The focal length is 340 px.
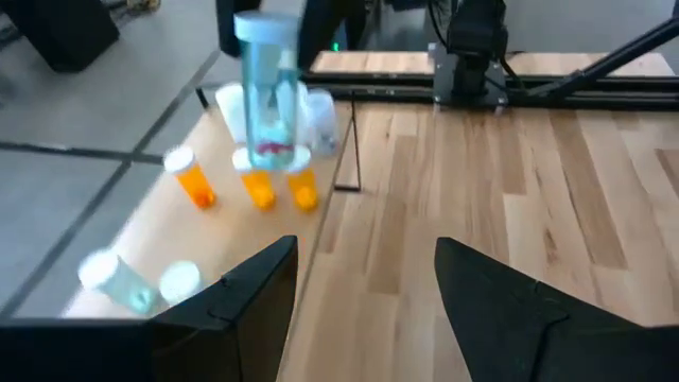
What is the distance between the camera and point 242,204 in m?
0.341

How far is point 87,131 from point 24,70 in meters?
1.345

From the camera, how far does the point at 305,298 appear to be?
42.6 centimetres

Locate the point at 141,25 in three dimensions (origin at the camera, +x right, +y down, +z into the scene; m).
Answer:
(-1.864, -1.564, 3.167)

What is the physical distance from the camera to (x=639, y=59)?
63.2 centimetres

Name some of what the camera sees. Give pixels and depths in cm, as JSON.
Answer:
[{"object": "shelf", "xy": [138, 239], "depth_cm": 32.6}]

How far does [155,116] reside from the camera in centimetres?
220.2

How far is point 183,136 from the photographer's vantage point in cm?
202.6

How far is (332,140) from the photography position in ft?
1.230

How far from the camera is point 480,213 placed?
47.4 centimetres

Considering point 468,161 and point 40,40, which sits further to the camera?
point 40,40

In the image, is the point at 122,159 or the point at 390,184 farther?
the point at 122,159

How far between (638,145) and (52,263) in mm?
2078

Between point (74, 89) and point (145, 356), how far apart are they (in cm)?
330.6

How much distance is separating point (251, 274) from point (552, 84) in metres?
0.648

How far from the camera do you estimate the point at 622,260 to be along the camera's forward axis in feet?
1.339

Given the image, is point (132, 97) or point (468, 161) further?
point (132, 97)

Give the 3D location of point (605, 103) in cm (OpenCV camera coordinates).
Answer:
(43.8, -15.0, 56.4)
